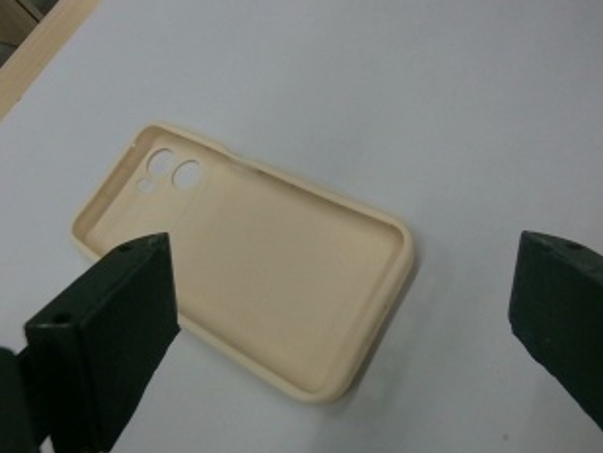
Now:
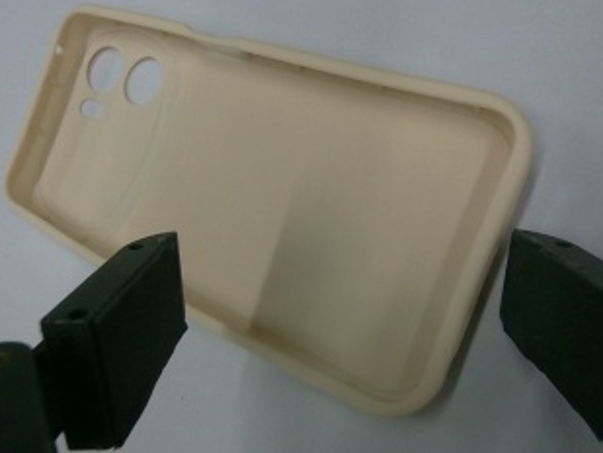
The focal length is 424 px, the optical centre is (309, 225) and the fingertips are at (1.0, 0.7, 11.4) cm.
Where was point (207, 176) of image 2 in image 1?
[216, 241]
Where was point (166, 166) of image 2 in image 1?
[189, 231]
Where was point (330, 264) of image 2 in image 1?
[287, 306]
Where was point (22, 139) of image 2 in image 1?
[92, 198]
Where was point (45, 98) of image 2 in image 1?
[115, 174]
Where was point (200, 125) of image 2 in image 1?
[218, 209]
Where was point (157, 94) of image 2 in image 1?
[193, 184]
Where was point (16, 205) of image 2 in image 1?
[76, 240]
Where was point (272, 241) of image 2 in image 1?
[251, 288]
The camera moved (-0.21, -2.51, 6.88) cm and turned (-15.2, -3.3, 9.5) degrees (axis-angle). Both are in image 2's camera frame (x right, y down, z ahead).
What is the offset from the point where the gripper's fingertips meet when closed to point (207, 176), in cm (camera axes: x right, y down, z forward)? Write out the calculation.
In image 1: (216, 241)
Lens distortion: small
With the camera's turn undone = (216, 241) rotated by (15.2, 3.3, -9.5) degrees = (234, 141)
Disparity in y = 141 - 176 = -35 px
Pixels from centre = 141 - 225 = -84 px
Depth = (focal length · move down - pixels from centre · move ahead) / disparity = (424 · (-2.51) - (-84) · 6.88) / (-35) = (-1064.24 - (-577.92)) / (-35) = -486.32 / (-35) = 13.9 cm
Right of the camera = (x - centre x) · depth / focal length = (207 - 309) · 13.9 / 424 = -3.3 cm
Down from the camera = (y - centre y) · depth / focal length = (176 - 225) · 13.9 / 424 = -1.6 cm
From the fingertips = (right, down, depth) - fingertips = (-3.3, -1.6, 13.9) - (1.0, 0.7, 11.4) = (-4.3, -2.3, 2.5) cm
Is that point where the fingertips would close? no
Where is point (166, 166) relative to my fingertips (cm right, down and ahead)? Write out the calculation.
In image 1: (189, 231)
Lens distortion: small
With the camera's turn undone = (189, 231) rotated by (15.2, 3.3, -9.5) degrees = (206, 136)
Disparity in x = 206 - 166 = 40 px
Pixels from centre = 206 - 309 = -103 px
Depth = (focal length · move right - pixels from centre · move ahead) / disparity = (424 · (-0.21) - (-103) · 6.88) / 40 = (-89.04 - (-708.64)) / 40 = 619.6 / 40 = 15.5 cm
Right of the camera = (x - centre x) · depth / focal length = (166 - 309) · 15.5 / 424 = -5.2 cm
Down from the camera = (y - centre y) · depth / focal length = (166 - 225) · 15.5 / 424 = -2.2 cm
From the fingertips = (right, down, depth) - fingertips = (-5.2, -2.2, 15.5) - (1.0, 0.7, 11.4) = (-6.2, -2.9, 4.1) cm
Is that point where the fingertips would close? no
